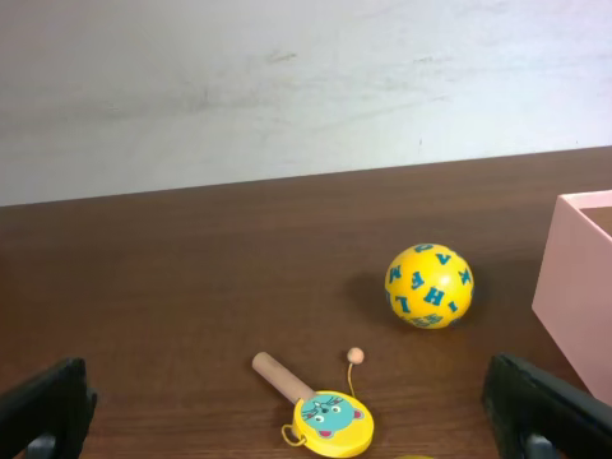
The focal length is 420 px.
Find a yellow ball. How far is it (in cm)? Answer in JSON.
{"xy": [427, 282], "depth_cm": 31.4}
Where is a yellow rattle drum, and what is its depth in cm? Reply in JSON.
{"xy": [332, 427], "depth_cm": 25.2}
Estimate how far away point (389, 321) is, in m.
0.352
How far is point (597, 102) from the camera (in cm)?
58.1
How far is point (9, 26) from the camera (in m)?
0.560
